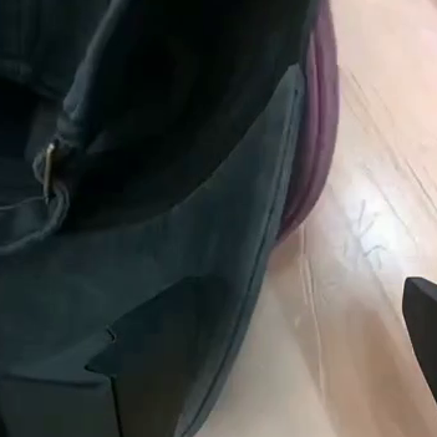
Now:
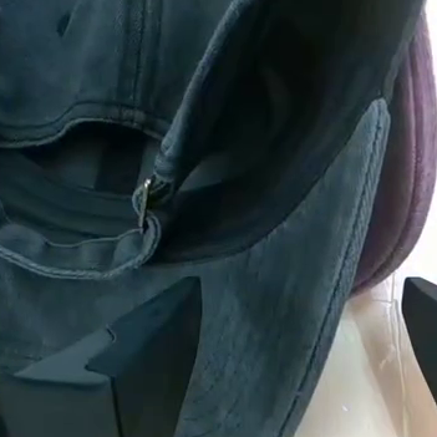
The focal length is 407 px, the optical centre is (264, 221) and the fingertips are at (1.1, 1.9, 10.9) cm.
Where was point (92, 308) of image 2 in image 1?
out of view
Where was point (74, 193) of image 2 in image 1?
out of view
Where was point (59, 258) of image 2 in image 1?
out of view
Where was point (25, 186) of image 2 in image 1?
out of view
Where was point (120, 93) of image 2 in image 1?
[0, 42]
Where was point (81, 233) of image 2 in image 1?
out of view
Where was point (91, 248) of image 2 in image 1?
out of view
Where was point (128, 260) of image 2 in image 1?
[33, 232]
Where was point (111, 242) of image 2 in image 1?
[5, 211]
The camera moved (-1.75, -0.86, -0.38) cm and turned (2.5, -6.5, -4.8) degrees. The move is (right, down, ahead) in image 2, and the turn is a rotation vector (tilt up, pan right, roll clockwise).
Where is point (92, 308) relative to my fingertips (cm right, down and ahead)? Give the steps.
In image 1: out of view, so can't triangulate
Estimated depth ≈ 13.3 cm
Right of the camera = (x - centre x) · depth / focal length = (92 - 264) · 13.3 / 407 = -5.6 cm
Down from the camera = (y - centre y) · depth / focal length = (308 - 221) · 13.3 / 407 = 2.8 cm
Offset = (right, down, depth) - fingertips = (-5.6, 2.8, 13.3) - (1.1, 1.9, 10.9) = (-6.7, 0.9, 2.4) cm
Between the fingers? no
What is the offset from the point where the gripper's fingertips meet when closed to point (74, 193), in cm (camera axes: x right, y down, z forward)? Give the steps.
In image 1: out of view, so can't triangulate
Estimated depth ≈ 13.8 cm
Right of the camera = (x - centre x) · depth / focal length = (74 - 264) · 13.8 / 407 = -6.4 cm
Down from the camera = (y - centre y) · depth / focal length = (193 - 221) · 13.8 / 407 = -0.9 cm
Offset = (right, down, depth) - fingertips = (-6.4, -0.9, 13.8) - (1.1, 1.9, 10.9) = (-7.5, -2.8, 2.9) cm
Between the fingers? no
